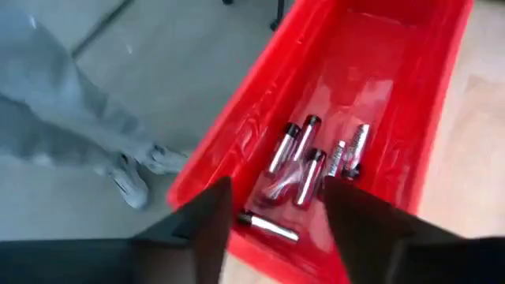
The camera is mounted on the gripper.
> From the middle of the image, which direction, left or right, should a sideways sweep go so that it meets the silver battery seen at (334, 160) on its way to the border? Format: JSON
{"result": "right"}
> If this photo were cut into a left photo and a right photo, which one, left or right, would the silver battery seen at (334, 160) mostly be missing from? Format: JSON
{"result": "left"}
